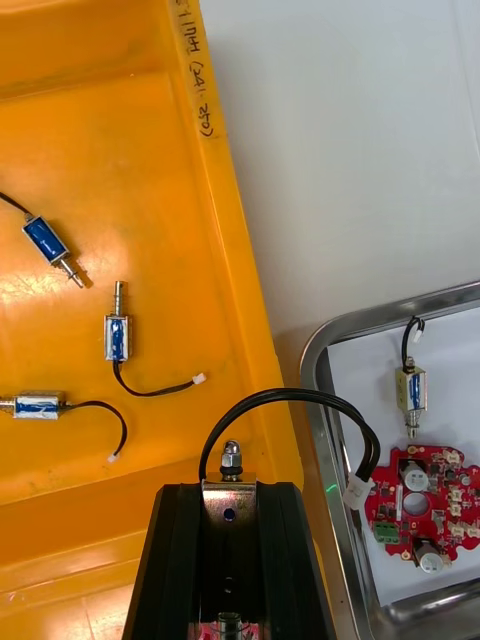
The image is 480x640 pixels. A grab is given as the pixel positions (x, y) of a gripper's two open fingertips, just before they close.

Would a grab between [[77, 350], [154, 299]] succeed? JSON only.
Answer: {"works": true}

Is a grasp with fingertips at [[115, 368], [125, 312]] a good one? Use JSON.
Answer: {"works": false, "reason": "too_narrow"}

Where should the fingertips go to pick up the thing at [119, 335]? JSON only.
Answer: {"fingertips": [[91, 342], [149, 338]]}

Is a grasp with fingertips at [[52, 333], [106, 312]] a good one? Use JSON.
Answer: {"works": false, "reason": "misses"}

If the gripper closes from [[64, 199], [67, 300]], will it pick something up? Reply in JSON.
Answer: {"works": false, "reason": "slips"}

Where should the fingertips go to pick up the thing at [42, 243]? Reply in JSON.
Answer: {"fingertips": [[38, 270], [84, 238]]}

